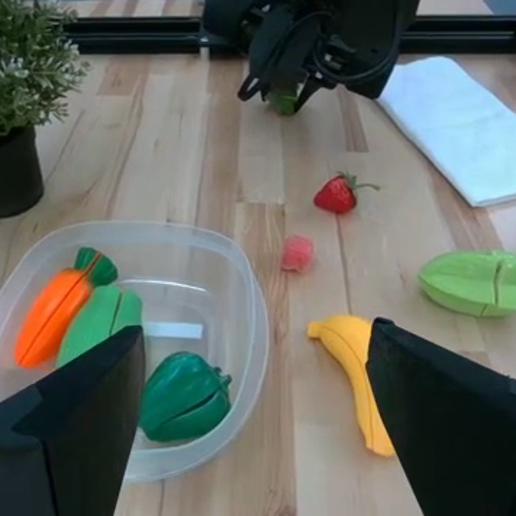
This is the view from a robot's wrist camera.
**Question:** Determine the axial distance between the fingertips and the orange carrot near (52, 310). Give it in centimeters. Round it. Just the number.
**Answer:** 18

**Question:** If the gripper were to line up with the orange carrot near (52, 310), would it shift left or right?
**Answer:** left

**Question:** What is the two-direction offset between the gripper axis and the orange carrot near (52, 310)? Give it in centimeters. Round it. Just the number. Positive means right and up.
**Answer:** -11, -8

